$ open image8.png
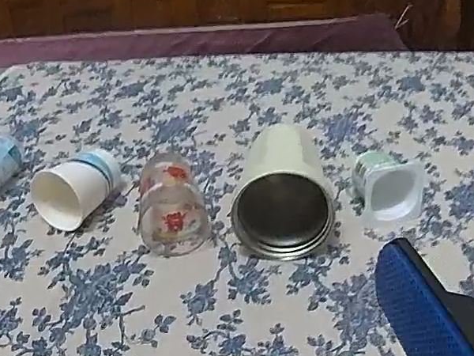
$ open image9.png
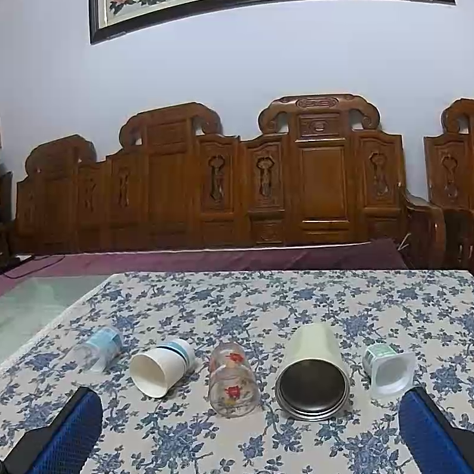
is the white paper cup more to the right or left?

Left.

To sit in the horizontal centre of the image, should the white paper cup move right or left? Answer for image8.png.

Right.

